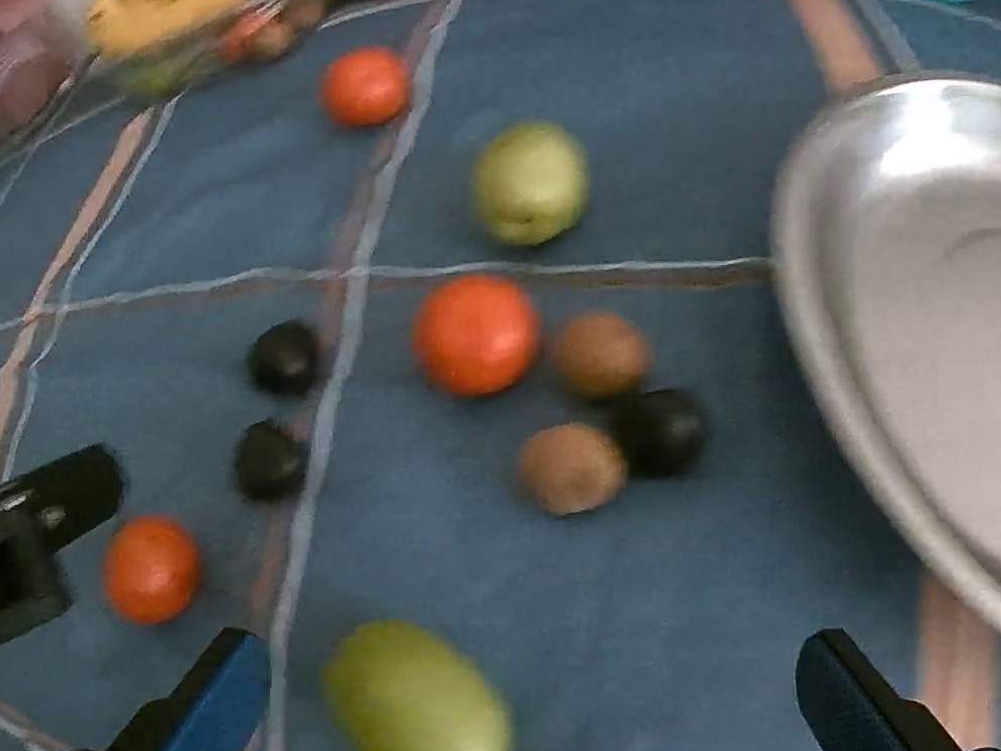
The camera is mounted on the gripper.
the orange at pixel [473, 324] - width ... 3.7 cm
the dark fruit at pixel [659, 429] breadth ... 2.4 cm
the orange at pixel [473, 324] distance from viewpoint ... 17.1 cm
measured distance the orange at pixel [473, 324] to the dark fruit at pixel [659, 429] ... 5.9 cm
